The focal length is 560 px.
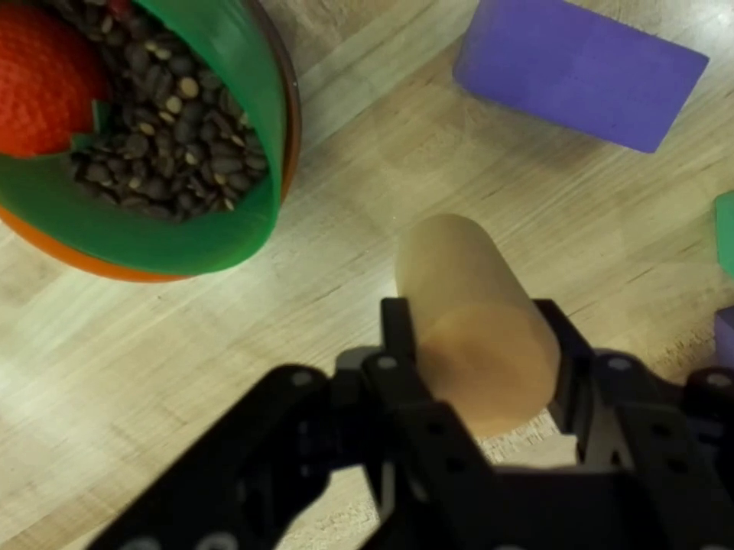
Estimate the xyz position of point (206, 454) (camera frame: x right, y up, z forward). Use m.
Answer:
(-0.027, -0.030, 0.094)

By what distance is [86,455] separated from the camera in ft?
1.111

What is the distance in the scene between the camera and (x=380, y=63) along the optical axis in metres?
0.231

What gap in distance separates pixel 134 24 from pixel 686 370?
30.0 cm

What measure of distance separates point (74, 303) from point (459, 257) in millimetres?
213

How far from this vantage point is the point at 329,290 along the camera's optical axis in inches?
11.11

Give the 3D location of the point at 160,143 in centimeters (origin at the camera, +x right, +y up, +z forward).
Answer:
(-7.2, 4.6, 19.8)

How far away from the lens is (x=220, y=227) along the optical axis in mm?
216

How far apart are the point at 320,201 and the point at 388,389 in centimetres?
15.9

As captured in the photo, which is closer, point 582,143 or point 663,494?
point 663,494

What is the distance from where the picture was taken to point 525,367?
0.140 m

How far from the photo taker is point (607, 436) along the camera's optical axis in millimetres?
106

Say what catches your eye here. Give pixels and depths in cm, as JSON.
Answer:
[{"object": "orange cylindrical block", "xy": [469, 306], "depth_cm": 13.9}]

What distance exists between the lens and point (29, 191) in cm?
20.8

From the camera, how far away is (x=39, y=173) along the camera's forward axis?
0.691ft

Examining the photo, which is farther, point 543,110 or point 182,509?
point 543,110

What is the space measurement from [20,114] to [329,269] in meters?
0.145

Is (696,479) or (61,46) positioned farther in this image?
(61,46)
